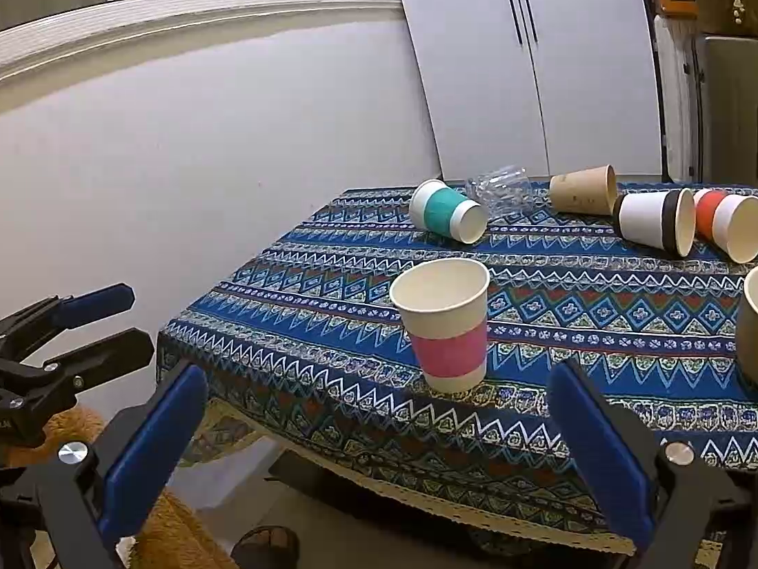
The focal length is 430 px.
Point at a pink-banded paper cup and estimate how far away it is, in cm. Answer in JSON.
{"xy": [434, 318], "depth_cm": 28.7}
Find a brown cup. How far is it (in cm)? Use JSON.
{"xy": [583, 190], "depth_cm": 50.5}
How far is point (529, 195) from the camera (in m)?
0.57
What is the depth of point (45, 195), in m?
0.62
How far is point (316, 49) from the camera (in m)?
1.25
